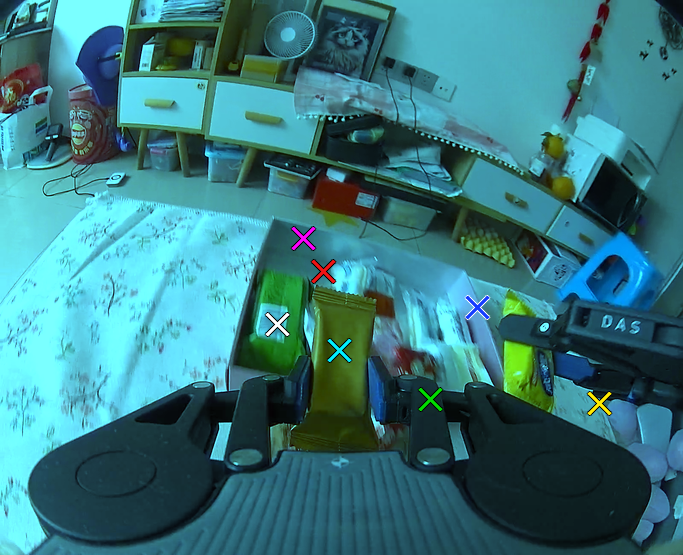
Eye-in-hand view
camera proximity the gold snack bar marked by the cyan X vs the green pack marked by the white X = gold snack bar
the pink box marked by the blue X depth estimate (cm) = 33.6
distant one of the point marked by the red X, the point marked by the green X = point marked by the red X
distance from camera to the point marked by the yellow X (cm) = 32.6
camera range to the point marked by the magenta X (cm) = 34.3
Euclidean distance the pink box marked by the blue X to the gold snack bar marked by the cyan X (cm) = 24.4
